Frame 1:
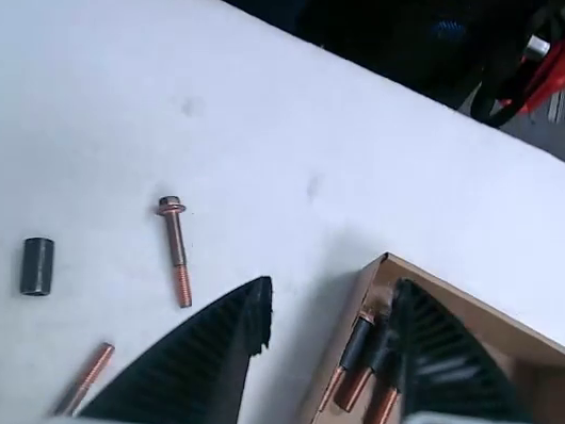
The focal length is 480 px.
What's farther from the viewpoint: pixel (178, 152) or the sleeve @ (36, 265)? Of pixel (178, 152) and the sleeve @ (36, 265), the one sitting further away is pixel (178, 152).
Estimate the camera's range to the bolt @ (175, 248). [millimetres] The camera depth at the bolt @ (175, 248) is 317 millimetres.
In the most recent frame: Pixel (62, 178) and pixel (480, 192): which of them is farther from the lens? In terms of distance to the camera, between pixel (62, 178) and pixel (480, 192) the larger belongs to pixel (480, 192).
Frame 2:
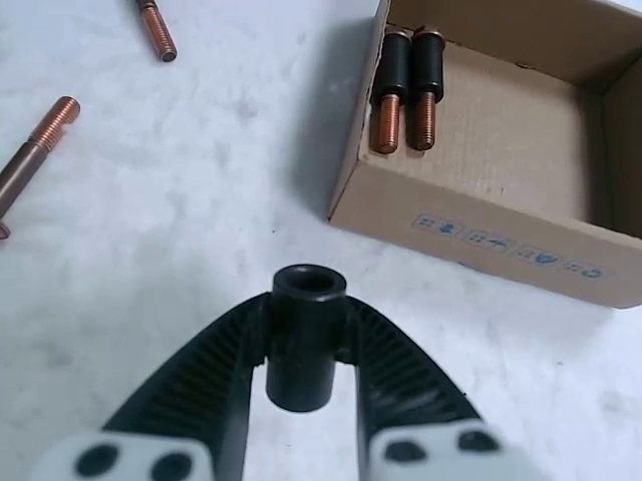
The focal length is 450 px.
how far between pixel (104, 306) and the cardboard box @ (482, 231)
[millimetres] Measured in 3D, the distance from pixel (104, 306) to the cardboard box @ (482, 231) is 151 millimetres.
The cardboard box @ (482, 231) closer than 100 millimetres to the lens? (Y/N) N.
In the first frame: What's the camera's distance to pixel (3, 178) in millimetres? The camera is separated from pixel (3, 178) by 322 millimetres.
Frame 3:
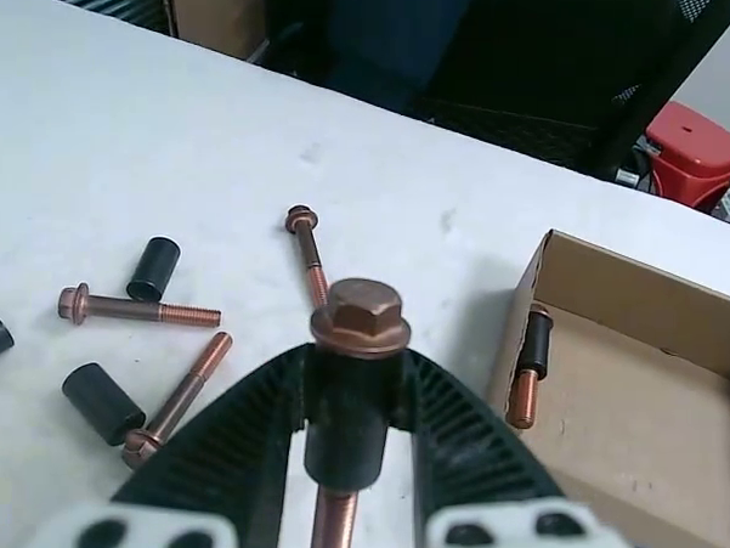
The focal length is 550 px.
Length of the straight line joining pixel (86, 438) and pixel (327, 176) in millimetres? The vector from pixel (86, 438) to pixel (327, 176) has a length of 230 millimetres.
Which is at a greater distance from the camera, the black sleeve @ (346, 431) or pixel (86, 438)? Ranking the black sleeve @ (346, 431) and pixel (86, 438) by depth, the farther comes out as pixel (86, 438).
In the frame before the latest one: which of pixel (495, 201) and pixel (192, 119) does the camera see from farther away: Given pixel (495, 201) and pixel (192, 119), the farther one from the lens is pixel (192, 119).
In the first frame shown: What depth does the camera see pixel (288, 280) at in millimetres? Measured from the camera, pixel (288, 280) is 333 millimetres away.
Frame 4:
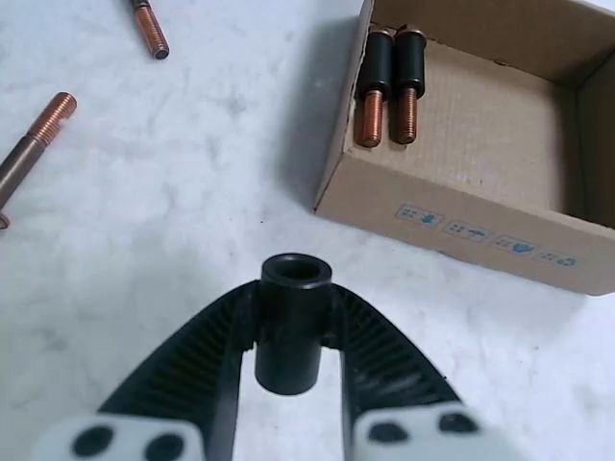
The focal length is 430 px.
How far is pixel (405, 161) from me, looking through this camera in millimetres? The photo places pixel (405, 161) at a depth of 228 millimetres.
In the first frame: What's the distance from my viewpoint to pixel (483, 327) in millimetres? The camera is separated from pixel (483, 327) by 323 millimetres.
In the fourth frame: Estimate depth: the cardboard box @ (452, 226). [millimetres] Looking through the camera, the cardboard box @ (452, 226) is about 189 millimetres away.
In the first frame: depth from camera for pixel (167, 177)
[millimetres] Pixel (167, 177) is at a depth of 341 millimetres.
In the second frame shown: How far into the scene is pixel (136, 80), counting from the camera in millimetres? Measured from the camera, pixel (136, 80) is 218 millimetres away.
